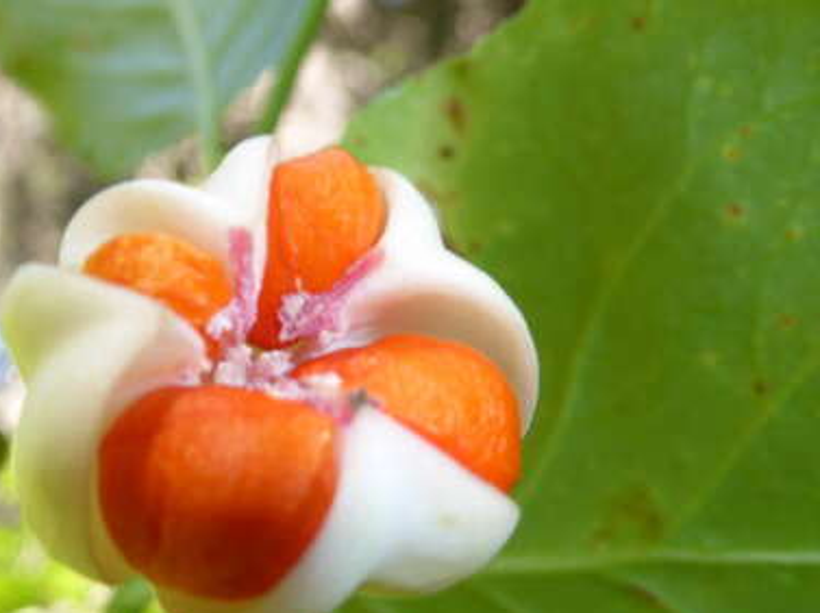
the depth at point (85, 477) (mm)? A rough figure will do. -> 50 millimetres
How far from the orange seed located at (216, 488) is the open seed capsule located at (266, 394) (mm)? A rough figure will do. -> 3 millimetres
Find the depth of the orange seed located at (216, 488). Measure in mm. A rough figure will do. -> 47 millimetres
